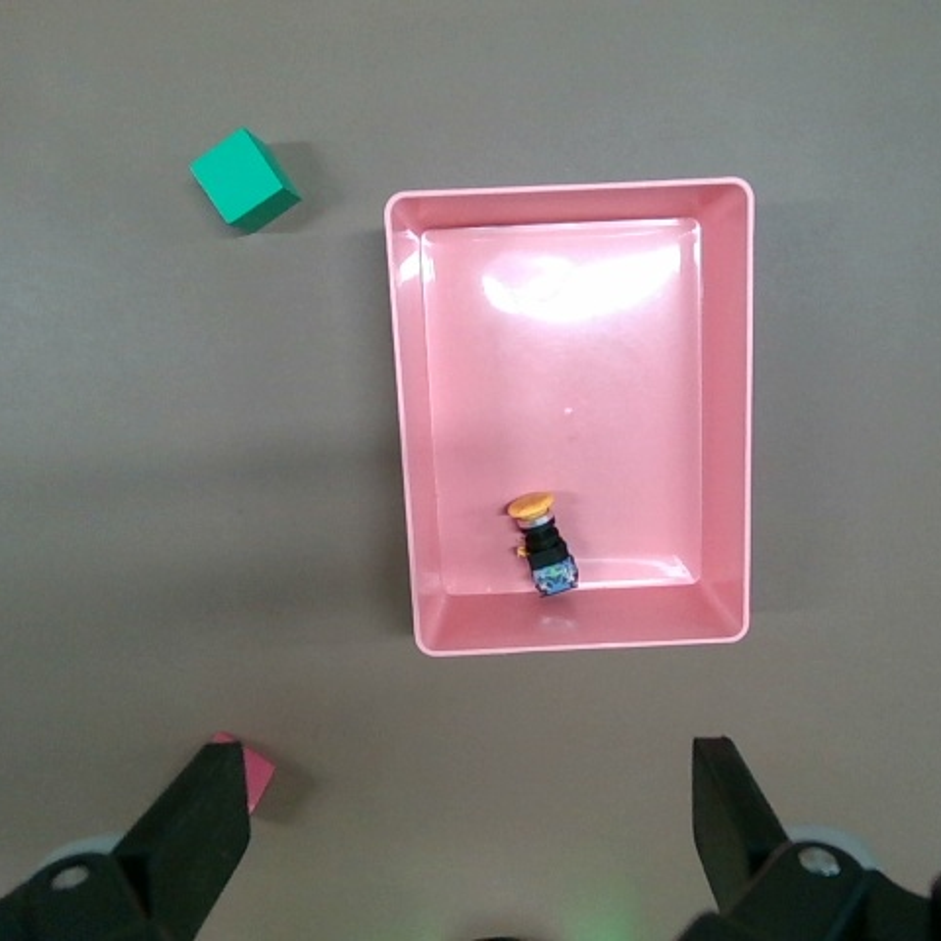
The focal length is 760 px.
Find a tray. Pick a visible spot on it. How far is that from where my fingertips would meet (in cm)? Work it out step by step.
Where the fingertips would meet: pixel (470, 749), depth ≈ 16.4 cm
Tray: pixel (404, 393), depth ≈ 53.3 cm
Ahead = object depth − fingertip depth = 53.3 − 16.4 = 36.9 cm
Right of the fingertips ≈ -7.0 cm
Down from the fingertips ≈ -11.6 cm
Distance = √(ahead² + right² + down²) = √(36.9² + (-7.0)² + (-11.6)²) = 39.3 cm
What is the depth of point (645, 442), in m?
0.624
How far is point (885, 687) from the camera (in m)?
0.665
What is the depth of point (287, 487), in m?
0.630
